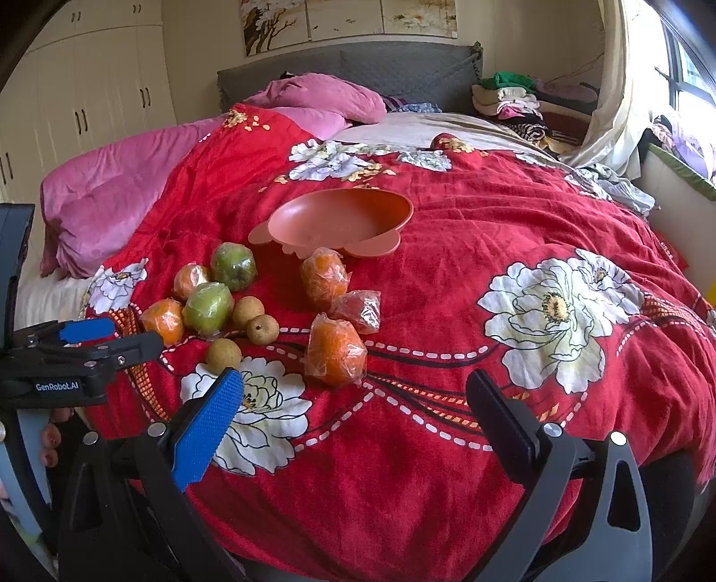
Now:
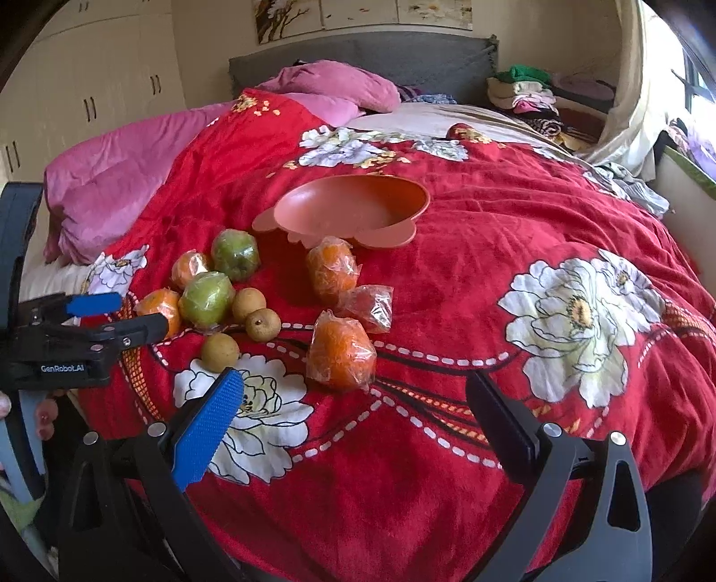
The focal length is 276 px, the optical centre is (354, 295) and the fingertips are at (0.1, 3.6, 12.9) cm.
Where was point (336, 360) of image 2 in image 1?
[331, 357]
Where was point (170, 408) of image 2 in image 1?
[176, 409]
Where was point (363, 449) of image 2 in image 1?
[359, 436]
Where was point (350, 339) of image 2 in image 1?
[343, 337]
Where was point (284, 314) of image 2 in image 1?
[282, 319]
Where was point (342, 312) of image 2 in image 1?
[334, 315]
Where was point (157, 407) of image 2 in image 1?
[164, 409]
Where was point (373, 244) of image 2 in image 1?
[361, 254]
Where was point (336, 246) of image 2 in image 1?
[328, 256]
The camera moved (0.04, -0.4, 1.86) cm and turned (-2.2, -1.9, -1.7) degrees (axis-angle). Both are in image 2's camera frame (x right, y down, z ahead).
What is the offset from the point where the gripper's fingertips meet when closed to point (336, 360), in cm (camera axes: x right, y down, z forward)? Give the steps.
In image 1: (331, 357)
Lens distortion: small
Corrected for the turn = (331, 357) rotated by (2.2, 1.9, 1.7) degrees = (339, 345)
Shift in y = 345 - 360 = -15 px
Pixels from centre = 345 - 295 = 50 px
Depth = (focal length × move down - pixels from centre × move ahead) / shift = (276 × (-0.4) - 50 × 1.86) / (-15) = (-110.4 - 93) / (-15) = -203.4 / (-15) = 13.6 cm
Right of the camera = (x - centre x) × depth / focal length = (336 - 354) × 13.6 / 276 = -0.9 cm
Down from the camera = (y - centre y) × depth / focal length = (360 - 295) × 13.6 / 276 = 3.2 cm
From the fingertips = (right, down, depth) - fingertips = (-0.9, 3.2, 13.6) - (0.1, 3.6, 12.9) = (-1.0, -0.4, 0.7) cm
If I closed now, would that point be between the fingertips? maybe
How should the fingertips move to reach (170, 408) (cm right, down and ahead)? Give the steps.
In image 1: (176, 409)
Lens distortion: too large to triangulate
Depth ≈ 14.2 cm
Right of the camera ≈ -12.3 cm
Down from the camera ≈ 7.6 cm
From the fingertips = (right, down, depth) - fingertips = (-12.3, 7.6, 14.2) - (0.1, 3.6, 12.9) = (-12.4, 4.0, 1.3) cm
If I closed now, would that point be between the fingertips? no
